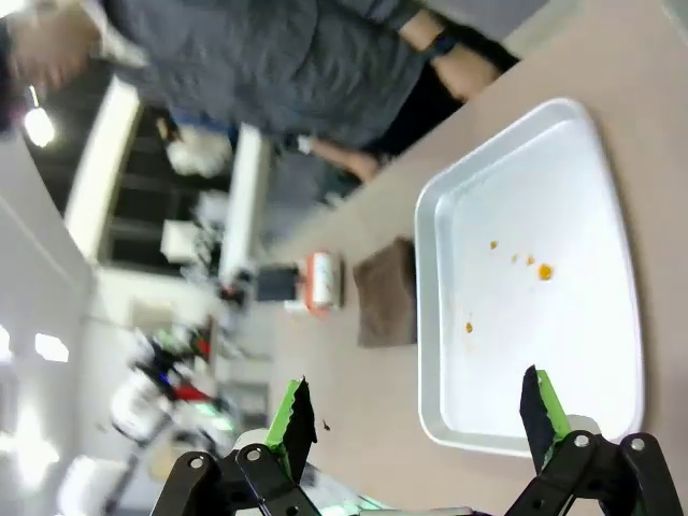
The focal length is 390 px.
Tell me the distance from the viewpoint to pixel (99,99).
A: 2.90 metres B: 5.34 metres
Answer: B
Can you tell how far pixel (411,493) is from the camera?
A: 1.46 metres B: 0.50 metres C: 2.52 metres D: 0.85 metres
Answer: B
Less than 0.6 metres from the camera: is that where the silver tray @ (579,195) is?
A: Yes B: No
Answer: A
